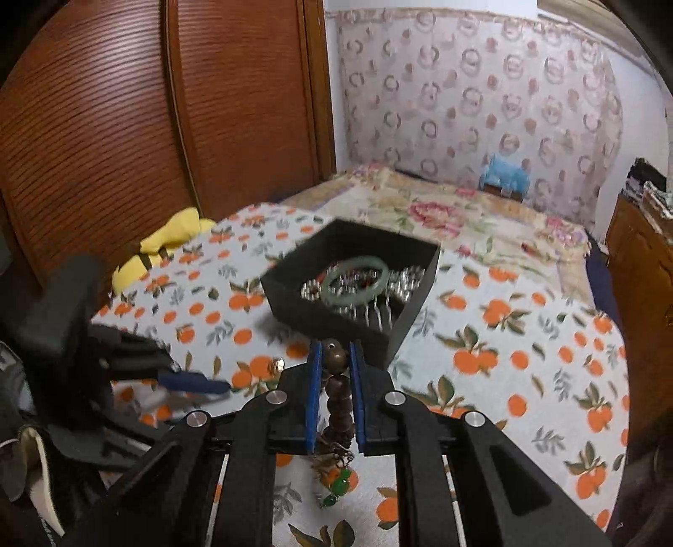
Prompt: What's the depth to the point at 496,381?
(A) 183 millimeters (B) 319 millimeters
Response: (A)

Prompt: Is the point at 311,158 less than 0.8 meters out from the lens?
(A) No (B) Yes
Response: (A)

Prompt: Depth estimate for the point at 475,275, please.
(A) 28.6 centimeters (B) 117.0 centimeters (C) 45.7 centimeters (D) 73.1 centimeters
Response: (A)

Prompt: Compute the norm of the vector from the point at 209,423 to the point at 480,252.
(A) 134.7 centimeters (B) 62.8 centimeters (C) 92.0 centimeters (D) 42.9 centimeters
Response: (C)

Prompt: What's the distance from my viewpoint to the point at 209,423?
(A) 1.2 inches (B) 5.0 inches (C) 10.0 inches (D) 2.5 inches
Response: (D)

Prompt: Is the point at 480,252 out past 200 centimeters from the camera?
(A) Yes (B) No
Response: (B)

